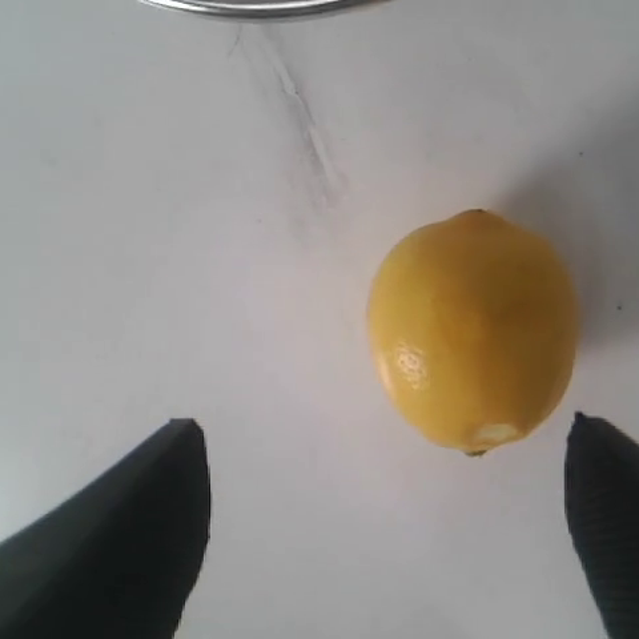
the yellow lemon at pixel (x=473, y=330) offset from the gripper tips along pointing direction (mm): 40
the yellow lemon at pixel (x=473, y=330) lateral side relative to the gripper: right
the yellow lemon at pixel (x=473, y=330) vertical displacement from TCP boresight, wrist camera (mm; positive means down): -9
